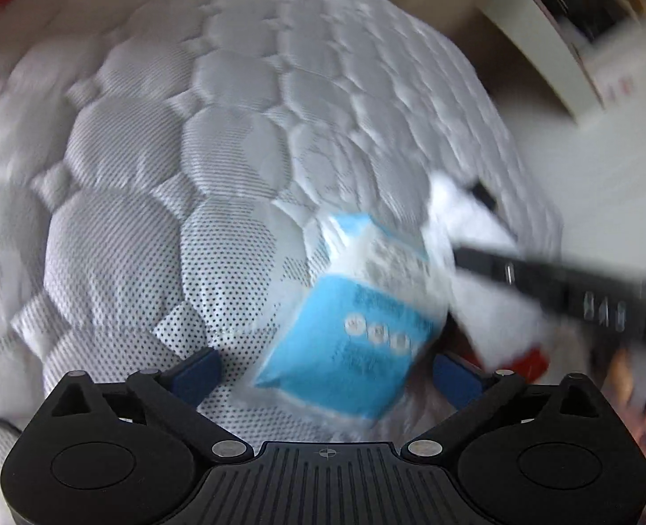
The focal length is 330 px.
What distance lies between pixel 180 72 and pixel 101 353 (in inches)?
7.77

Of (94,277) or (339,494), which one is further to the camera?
(94,277)

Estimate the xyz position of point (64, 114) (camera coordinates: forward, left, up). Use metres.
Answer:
(0.146, 0.161, 0.094)

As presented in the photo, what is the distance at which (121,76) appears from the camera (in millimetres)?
176

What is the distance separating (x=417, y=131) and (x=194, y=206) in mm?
262

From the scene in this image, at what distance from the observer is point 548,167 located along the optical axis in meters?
1.189

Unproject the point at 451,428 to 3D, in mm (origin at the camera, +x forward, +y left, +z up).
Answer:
(66, -29, -38)

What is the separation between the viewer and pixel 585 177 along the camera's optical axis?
1034 millimetres

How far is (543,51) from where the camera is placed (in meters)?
0.745

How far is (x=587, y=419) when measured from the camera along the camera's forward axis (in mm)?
55

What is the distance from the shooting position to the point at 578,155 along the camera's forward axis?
105.7cm

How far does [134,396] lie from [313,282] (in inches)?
5.14

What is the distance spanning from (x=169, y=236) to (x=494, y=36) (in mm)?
1709

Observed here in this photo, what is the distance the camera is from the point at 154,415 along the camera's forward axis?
68 millimetres

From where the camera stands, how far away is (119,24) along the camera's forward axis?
18.6 centimetres

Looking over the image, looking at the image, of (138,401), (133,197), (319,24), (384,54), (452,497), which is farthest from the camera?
(384,54)

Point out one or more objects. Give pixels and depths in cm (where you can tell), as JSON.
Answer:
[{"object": "blue packet", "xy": [357, 329]}, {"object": "mattress", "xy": [170, 165], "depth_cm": 17.6}]

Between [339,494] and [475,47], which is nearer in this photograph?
[339,494]
